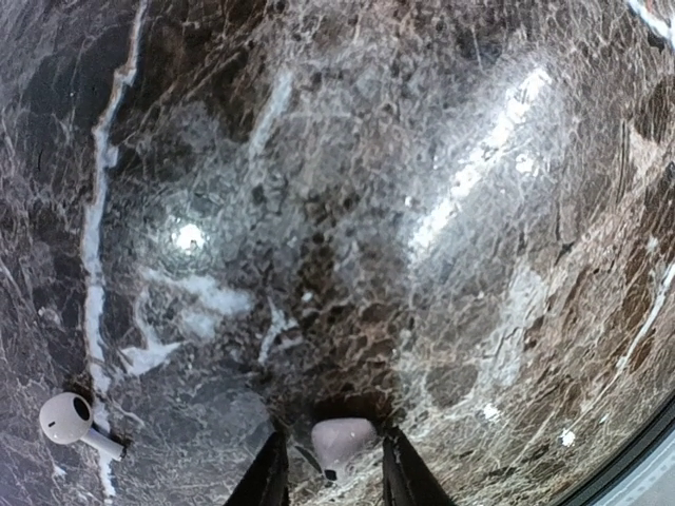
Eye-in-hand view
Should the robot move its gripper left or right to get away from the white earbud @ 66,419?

right

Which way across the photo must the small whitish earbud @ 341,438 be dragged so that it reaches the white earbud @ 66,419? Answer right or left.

left

